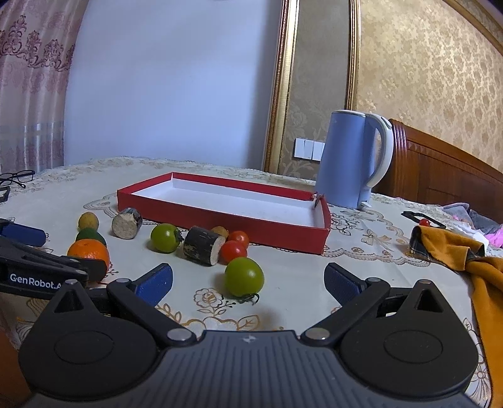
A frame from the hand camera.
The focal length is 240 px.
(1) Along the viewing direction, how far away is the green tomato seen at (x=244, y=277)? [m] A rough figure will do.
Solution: Around 0.19 meters.
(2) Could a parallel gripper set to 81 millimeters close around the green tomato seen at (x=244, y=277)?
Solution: Yes
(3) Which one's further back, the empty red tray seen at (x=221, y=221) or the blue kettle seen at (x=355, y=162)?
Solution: The blue kettle sits farther back.
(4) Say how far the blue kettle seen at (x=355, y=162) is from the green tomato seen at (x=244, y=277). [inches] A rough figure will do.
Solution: 17 inches
